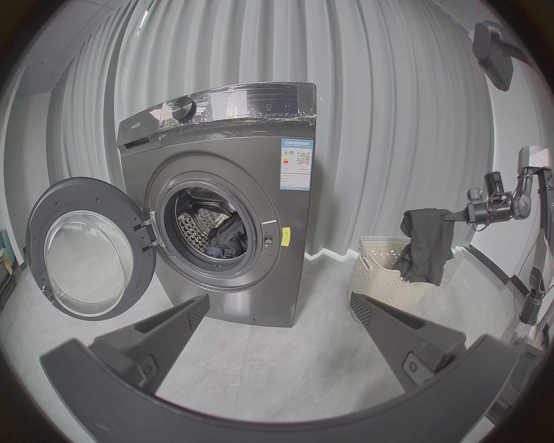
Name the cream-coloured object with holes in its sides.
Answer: It is a plastic laundry basket.
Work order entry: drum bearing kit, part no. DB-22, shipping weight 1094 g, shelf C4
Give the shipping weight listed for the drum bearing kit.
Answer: 1094 g
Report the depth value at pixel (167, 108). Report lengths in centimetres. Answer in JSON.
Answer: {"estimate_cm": 26.7}
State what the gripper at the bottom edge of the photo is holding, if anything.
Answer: The gripper is holding nothing; its jaws are open and empty.
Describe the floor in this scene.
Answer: The floor is pale grey and smooth, with a faint marbled look.
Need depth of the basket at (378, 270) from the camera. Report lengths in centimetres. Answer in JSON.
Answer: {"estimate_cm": 45.7}
